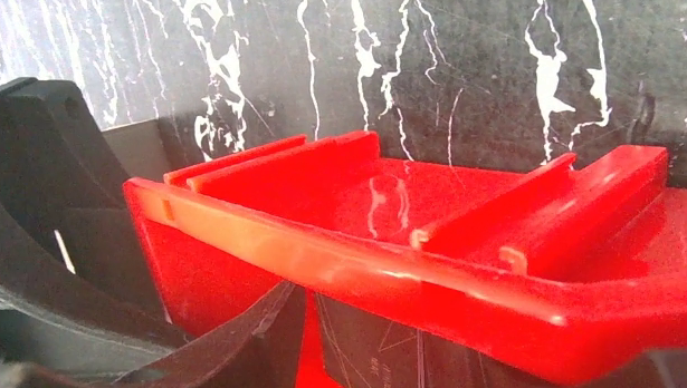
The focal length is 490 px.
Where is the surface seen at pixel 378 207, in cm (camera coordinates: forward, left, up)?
(11.5, -0.8, -0.3)

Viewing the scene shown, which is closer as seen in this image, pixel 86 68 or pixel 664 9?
pixel 664 9

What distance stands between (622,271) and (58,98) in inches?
6.52

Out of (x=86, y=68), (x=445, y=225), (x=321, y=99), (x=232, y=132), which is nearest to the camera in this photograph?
(x=445, y=225)

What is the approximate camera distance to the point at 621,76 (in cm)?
11.1

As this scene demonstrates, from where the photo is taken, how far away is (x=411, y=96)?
15.8 centimetres

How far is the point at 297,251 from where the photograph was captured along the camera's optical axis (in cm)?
8.7

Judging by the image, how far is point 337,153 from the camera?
0.151 m

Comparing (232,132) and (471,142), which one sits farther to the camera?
(232,132)

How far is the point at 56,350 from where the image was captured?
0.139 metres

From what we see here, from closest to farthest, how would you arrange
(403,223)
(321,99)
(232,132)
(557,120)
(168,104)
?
(403,223) < (557,120) < (321,99) < (232,132) < (168,104)

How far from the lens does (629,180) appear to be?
0.300 ft

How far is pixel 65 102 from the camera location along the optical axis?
0.163 metres

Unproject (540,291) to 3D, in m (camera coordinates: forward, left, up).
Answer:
(0.058, -0.024, -0.012)

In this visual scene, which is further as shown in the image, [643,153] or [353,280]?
[643,153]

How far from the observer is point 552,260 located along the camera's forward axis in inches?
2.86

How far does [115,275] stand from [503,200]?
0.464 feet

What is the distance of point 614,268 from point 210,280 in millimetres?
116

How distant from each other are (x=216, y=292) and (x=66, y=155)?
65mm

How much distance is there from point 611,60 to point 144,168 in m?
0.269

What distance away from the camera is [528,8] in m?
0.123

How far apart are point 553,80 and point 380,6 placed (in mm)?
62

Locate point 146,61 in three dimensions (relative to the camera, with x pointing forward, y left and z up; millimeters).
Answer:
(295, 115, 78)
